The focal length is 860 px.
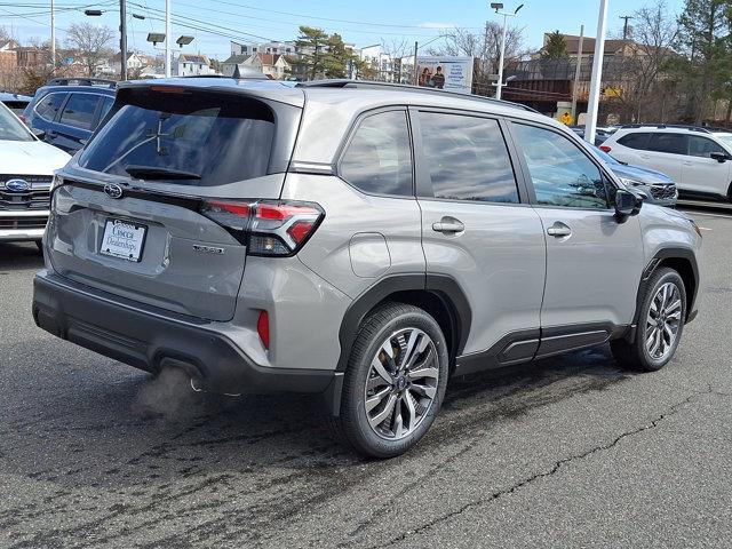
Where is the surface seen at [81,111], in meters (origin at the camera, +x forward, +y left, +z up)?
(13.35, 4.44, 2.54)

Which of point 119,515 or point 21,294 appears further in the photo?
point 21,294

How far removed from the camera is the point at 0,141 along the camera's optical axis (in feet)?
30.6

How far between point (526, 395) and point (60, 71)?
6479 cm

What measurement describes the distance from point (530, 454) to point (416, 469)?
650mm

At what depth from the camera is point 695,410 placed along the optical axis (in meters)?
5.25

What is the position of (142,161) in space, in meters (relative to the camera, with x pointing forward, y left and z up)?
(4.07, 1.07, 0.54)

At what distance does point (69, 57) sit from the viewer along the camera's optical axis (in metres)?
67.9

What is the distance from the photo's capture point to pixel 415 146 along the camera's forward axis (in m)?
4.27

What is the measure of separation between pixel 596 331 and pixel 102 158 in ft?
10.2

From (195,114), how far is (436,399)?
72.6 inches

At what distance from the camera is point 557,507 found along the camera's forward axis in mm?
3773

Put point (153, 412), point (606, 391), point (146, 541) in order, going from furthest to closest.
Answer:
point (606, 391)
point (153, 412)
point (146, 541)

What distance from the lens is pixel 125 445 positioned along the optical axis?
422 centimetres

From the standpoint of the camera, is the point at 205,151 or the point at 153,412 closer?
the point at 205,151

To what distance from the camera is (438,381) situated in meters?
4.35

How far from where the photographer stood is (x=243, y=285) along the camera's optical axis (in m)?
3.61

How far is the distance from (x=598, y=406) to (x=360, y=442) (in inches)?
75.1

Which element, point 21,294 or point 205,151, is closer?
point 205,151

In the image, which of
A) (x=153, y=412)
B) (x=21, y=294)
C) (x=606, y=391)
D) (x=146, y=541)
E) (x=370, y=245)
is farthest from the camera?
(x=21, y=294)

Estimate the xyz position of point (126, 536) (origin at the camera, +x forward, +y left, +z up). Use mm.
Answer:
(3301, 925, -1013)

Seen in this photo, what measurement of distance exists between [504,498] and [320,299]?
1.22 metres

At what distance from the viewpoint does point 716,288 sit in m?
9.61
